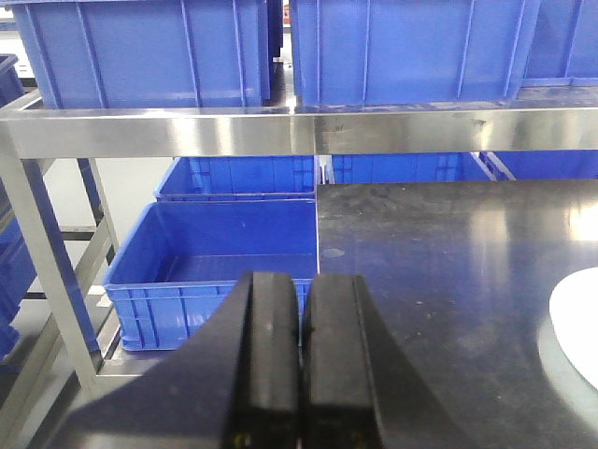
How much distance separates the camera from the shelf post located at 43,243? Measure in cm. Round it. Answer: About 73 cm.
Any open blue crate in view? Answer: Yep.
